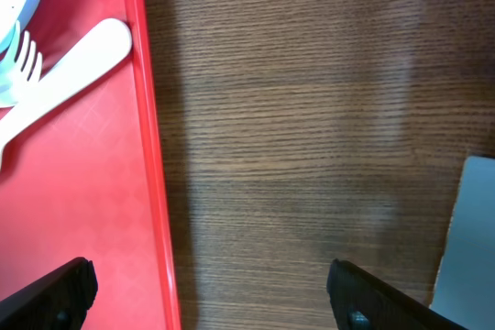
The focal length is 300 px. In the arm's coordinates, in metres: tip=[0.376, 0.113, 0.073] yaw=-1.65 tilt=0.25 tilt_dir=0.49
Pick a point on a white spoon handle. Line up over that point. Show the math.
White spoon handle: pixel (101, 49)
Spot straight below the gripper: (231, 193)
Error right in the picture ≈ -0.069 m
Error up in the picture ≈ 0.080 m
Picture right, in the arm's axes = (cos(yaw), sin(yaw)) = (cos(-1.65), sin(-1.65)) = (-0.079, -0.997)
Picture up, in the arm's axes = (-sin(yaw), cos(yaw)) = (0.997, -0.079)
Move = error right * picture right + error up * picture up = -0.069 * (-0.079, -0.997) + 0.080 * (0.997, -0.079) = (0.085, 0.062) m
New position = tip + move = (0.376, 0.113) + (0.085, 0.062) = (0.461, 0.175) m
Distance to move = sqrt(0.085^2 + 0.062^2) = 0.105 m
Lined up before the move (within 0.02 m)? 0.105 >= 0.02, so no
